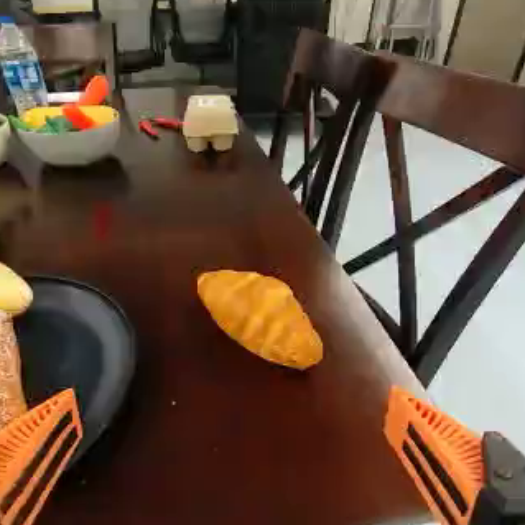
Operator: If a detector's box for the bottle at (22, 71) landed squarely on the golden-brown croissant, is the box displaced to the right or left of where it belongs?
Robot: right
Operator: Facing the camera, which way do I nudge the golden-brown croissant so it gets nearer the bottle at (22, 71), my right or left?
Robot: right
